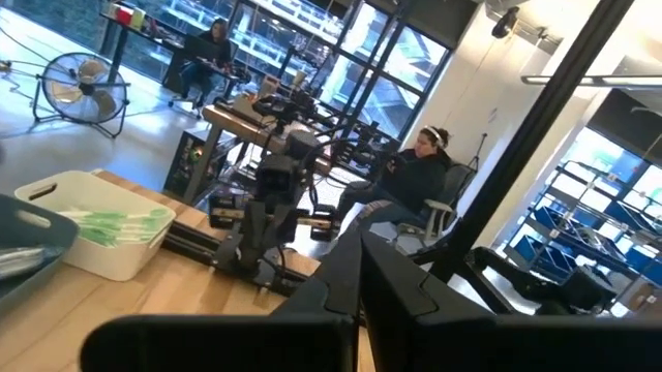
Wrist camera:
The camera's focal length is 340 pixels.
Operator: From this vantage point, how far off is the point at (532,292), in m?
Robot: 0.727 metres
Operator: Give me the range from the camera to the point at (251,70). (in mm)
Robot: 4208 millimetres
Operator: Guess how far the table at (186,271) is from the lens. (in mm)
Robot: 612 millimetres
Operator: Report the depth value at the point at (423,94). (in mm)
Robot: 4393 millimetres
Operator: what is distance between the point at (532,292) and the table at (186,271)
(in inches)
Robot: 28.3 inches
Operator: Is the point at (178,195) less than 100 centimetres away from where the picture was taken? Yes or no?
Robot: No
